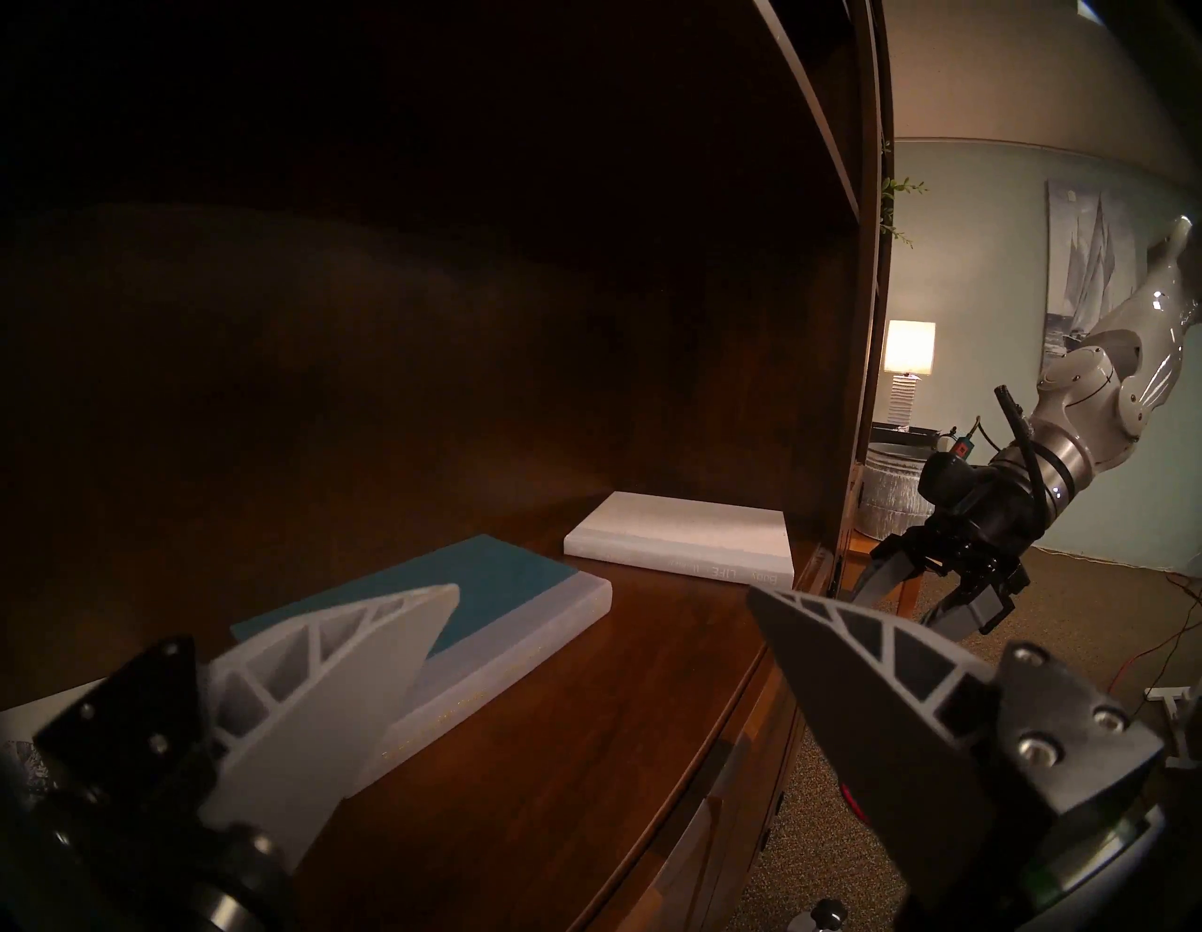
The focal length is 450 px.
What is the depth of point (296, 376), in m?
0.297
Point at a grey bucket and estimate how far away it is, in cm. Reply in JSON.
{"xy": [890, 503], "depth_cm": 130.8}
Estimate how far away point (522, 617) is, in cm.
32.6
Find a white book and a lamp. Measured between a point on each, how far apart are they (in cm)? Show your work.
White book: at (678, 535), depth ≈ 51.1 cm
Lamp: at (907, 337), depth ≈ 236.5 cm
Offset across the image ≈ 181.9 cm
Depth offset = 236.5 − 51.1 = 185.4 cm
Distance = √(offset across the image² + depth offset²) = √(181.9² + 185.4²) = 259.7 cm
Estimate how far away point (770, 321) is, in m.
0.569
